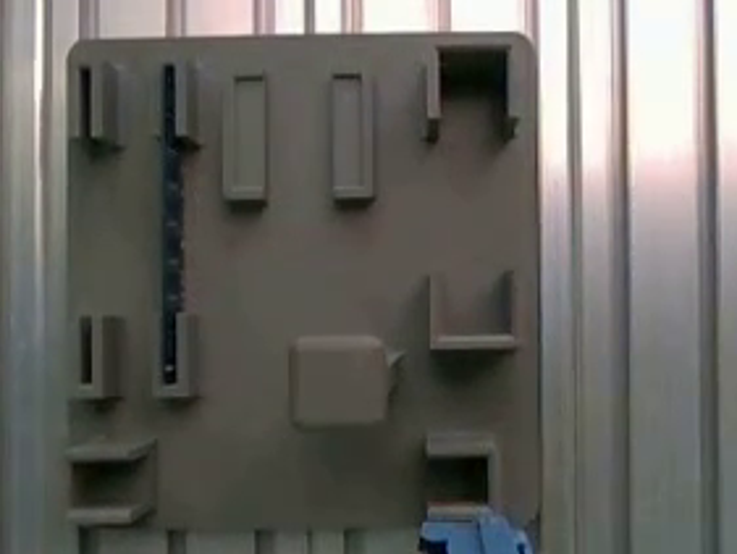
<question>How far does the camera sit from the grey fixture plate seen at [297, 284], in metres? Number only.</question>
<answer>0.453</answer>
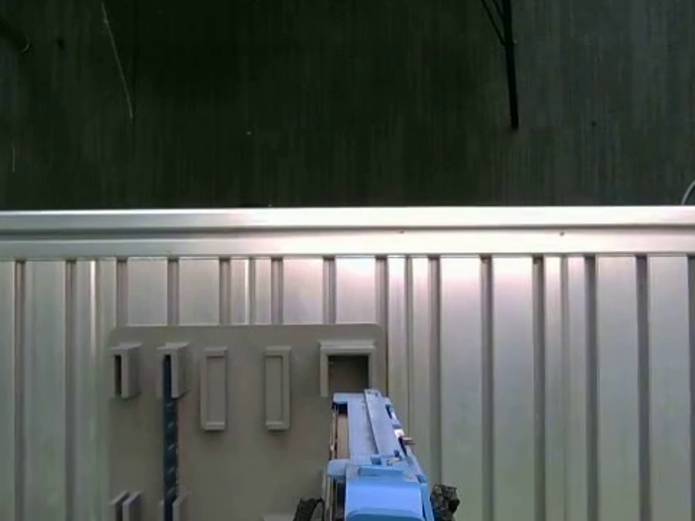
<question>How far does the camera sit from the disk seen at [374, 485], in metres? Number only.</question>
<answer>0.129</answer>
